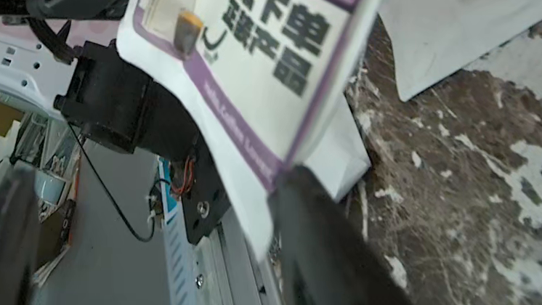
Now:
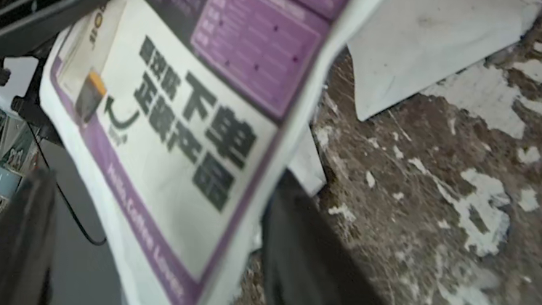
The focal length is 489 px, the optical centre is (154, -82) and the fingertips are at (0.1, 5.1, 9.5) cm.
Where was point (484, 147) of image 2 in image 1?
[534, 118]
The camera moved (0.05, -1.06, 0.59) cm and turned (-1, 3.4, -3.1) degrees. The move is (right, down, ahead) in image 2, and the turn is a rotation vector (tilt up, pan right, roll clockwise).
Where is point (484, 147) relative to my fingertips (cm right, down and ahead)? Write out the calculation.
Match in image 1: (534, 118)
Lens distortion: small, but non-square pixels can throw off triangulation
Depth: about 24.5 cm
Right of the camera: about 16.6 cm
Down from the camera: about 10.8 cm
From the fingertips = (right, down, depth) - fingertips = (16.6, 10.8, 24.5) - (0.1, 5.1, 9.5) = (16.5, 5.7, 15.0) cm
Between the fingers? no
